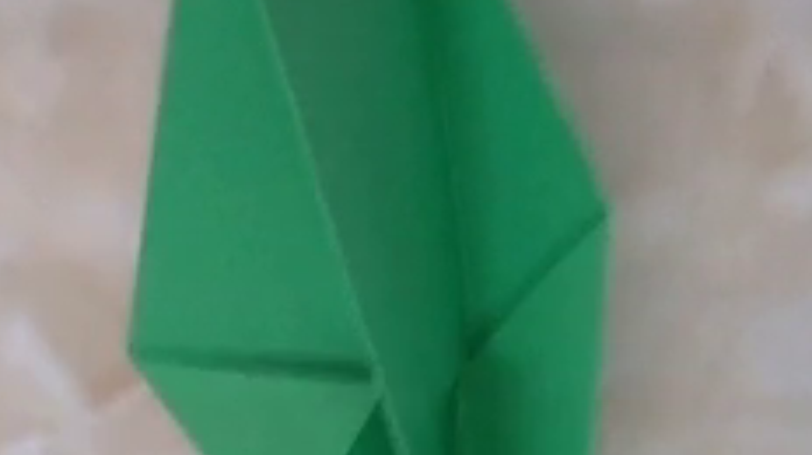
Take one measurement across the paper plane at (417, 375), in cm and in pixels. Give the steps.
Physical size ≈ 9.4 cm
Opposite edges: (135, 354), (596, 389)
Apparent size = √((596 − 135)² + (389 − 354)²) = 462 px
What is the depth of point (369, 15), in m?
0.27
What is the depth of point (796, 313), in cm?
26.5
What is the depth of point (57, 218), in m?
0.30
